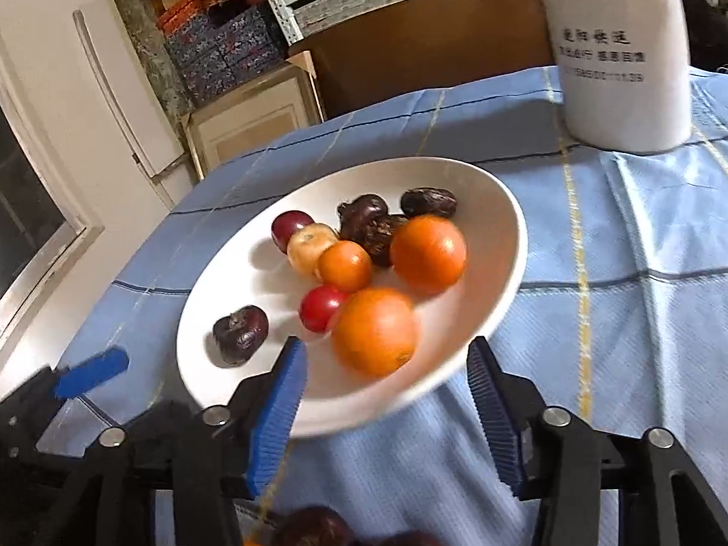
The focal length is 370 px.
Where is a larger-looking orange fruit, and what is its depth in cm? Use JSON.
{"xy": [374, 331], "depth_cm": 17.5}
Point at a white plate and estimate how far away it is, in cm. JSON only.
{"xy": [250, 271], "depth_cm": 31.7}
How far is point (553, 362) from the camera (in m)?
0.173
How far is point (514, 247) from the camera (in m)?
0.196
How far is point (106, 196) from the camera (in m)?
1.083
